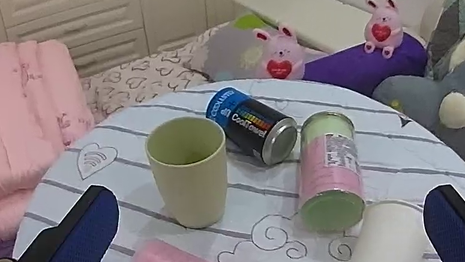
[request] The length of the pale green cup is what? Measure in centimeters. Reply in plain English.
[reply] I'd put the pale green cup at 12 cm.
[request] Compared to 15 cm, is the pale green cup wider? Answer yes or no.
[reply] No
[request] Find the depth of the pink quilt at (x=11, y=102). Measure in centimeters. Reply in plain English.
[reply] The camera is 92 cm from the pink quilt.
